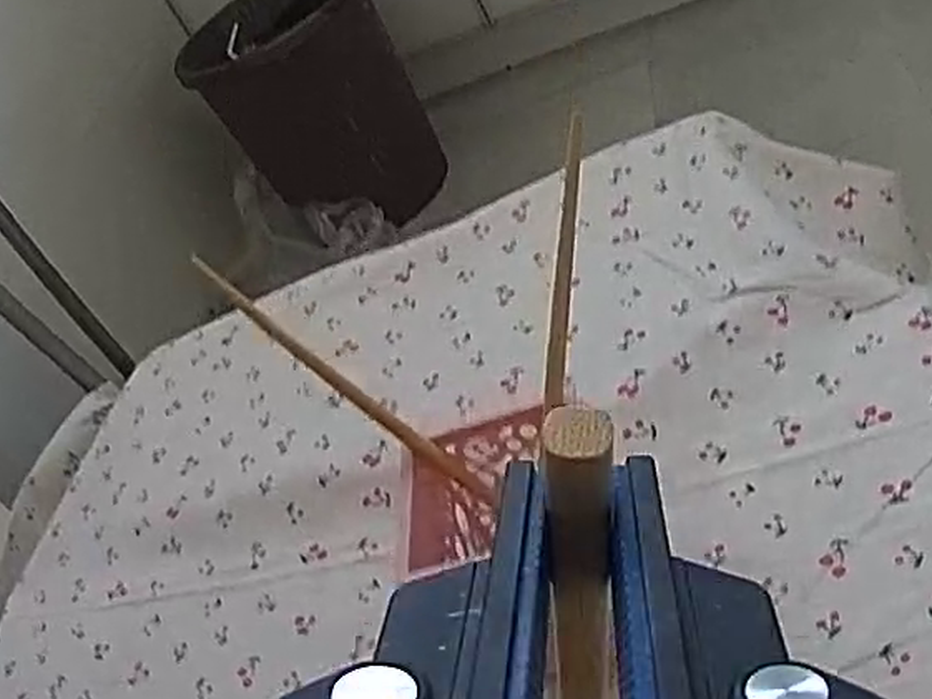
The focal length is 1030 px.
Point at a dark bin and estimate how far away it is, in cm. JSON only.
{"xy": [298, 65], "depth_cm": 107.9}
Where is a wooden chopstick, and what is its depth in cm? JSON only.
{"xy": [454, 470], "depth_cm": 41.1}
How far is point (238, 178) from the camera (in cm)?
123.8
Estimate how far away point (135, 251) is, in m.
1.104
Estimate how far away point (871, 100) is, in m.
1.079
